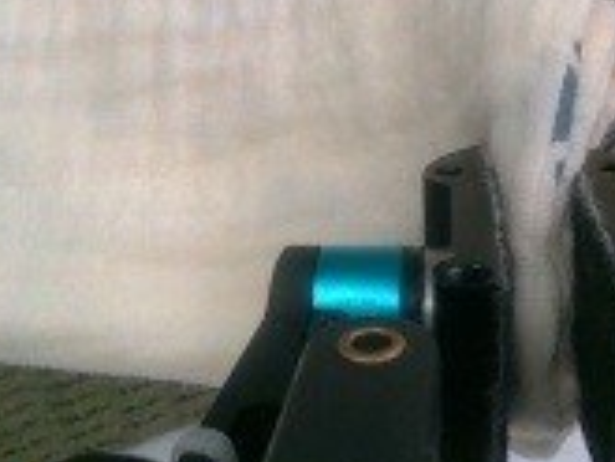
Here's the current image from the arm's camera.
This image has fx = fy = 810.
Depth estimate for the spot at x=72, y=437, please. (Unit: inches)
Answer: around 12.9 inches
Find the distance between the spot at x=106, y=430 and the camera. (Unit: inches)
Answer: around 13.1 inches
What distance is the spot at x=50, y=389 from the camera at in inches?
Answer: around 12.2 inches
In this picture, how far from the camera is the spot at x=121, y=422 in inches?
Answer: around 13.1 inches
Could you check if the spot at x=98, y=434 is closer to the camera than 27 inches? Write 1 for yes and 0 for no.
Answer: 1
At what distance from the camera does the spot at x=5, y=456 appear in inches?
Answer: around 12.6 inches
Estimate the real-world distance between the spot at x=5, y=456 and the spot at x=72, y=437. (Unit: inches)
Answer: around 0.9 inches
